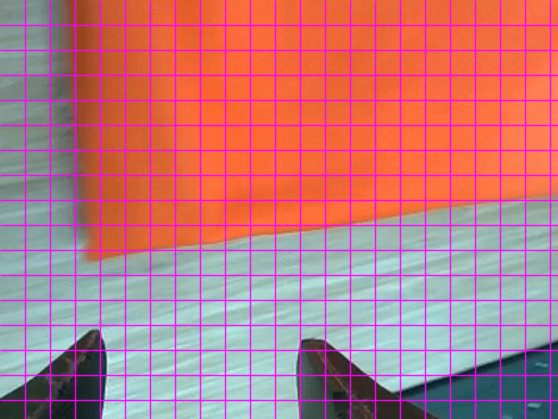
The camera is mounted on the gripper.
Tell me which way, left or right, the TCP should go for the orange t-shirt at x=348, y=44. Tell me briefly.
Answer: Pretty sure it's right.
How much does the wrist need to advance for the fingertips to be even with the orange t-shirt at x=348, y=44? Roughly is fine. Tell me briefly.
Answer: 9 centimeters or so.
